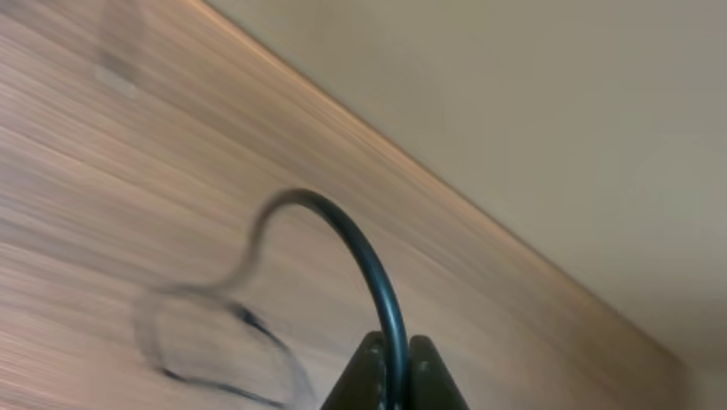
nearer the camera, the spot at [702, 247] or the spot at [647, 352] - The spot at [702, 247].
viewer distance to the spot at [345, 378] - 76 mm.
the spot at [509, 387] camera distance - 659 mm.
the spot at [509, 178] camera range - 601 mm.
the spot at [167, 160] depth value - 434 mm.
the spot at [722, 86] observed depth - 403 mm.
